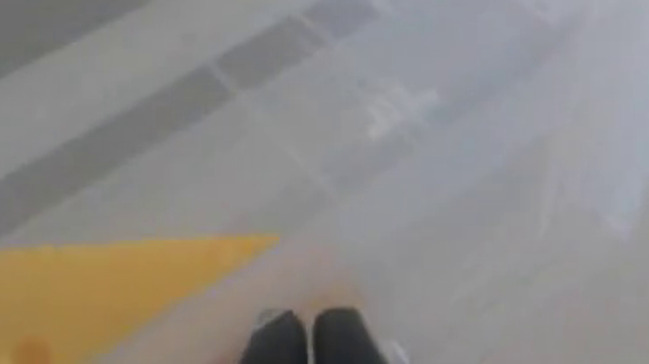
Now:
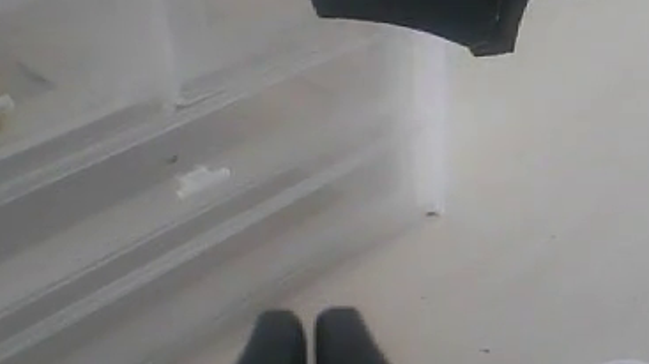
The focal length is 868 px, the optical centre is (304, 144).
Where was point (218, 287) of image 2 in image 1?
[398, 219]
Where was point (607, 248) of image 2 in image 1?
out of view
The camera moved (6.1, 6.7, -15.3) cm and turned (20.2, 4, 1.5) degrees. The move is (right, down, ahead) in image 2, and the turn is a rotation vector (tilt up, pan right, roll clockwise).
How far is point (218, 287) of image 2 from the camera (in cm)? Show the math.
Same point in image 1: (398, 219)
Lens distortion: small
Corrected for the turn = (398, 219) rotated by (-20.2, -4, -1.5) degrees = (349, 548)
Parallax in y = 548 − 287 = 261 px
Pixels from centre = 548 − 144 = 404 px
Depth = (focal length × move down − pixels from centre × move ahead) ÷ parallax = (868 × 6.7 − 404 × (-15.3)) ÷ 261 = (5815.6 − (-6181.2)) ÷ 261 = 11996.8 ÷ 261 = 46.0 cm
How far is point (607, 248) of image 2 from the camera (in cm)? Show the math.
Same point in image 1: out of view, so can't triangulate
Depth ≈ 49.7 cm
